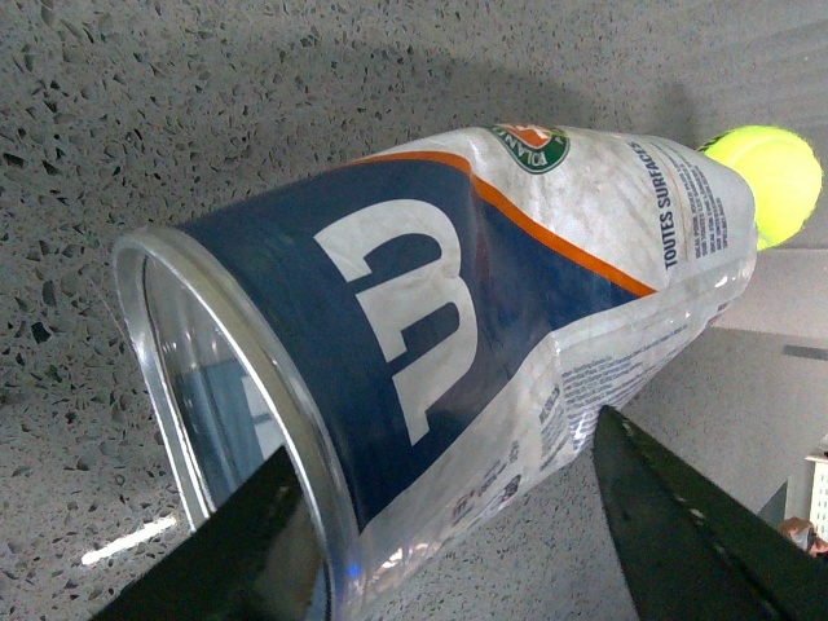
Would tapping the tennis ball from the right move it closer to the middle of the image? yes
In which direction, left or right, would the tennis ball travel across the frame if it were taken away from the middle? right
